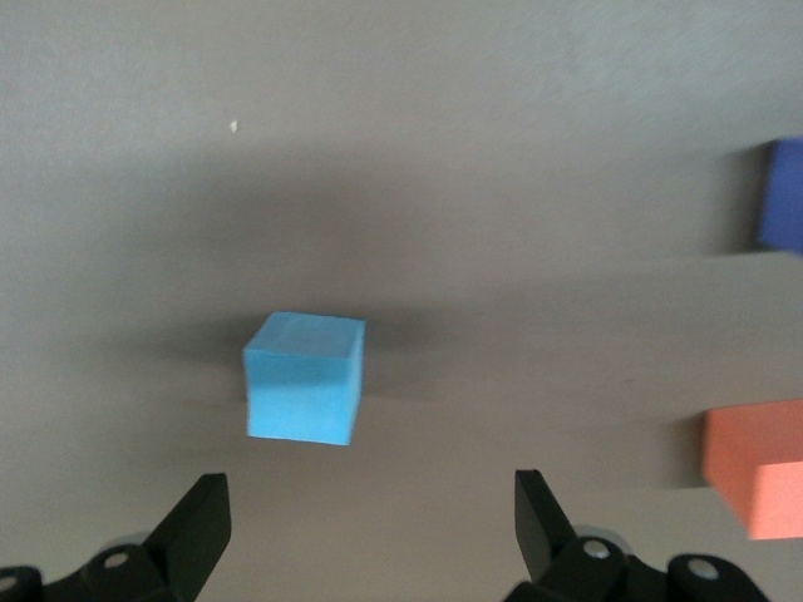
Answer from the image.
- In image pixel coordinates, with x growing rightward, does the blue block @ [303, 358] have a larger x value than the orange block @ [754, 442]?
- No
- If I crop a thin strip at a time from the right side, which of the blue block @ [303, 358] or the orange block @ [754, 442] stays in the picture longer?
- The blue block
